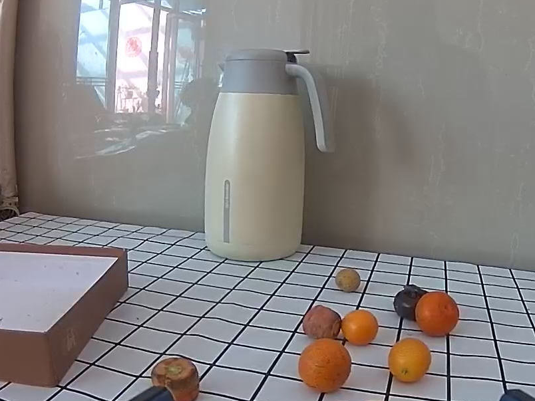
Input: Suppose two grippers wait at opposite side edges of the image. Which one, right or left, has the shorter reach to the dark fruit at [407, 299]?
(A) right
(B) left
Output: A
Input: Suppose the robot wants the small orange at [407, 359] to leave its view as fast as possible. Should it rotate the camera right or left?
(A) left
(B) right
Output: A
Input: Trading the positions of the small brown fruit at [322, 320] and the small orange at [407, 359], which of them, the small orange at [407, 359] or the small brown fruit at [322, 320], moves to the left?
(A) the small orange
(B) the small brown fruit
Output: A
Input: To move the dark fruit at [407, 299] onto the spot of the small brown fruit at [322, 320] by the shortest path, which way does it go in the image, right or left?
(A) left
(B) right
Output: A
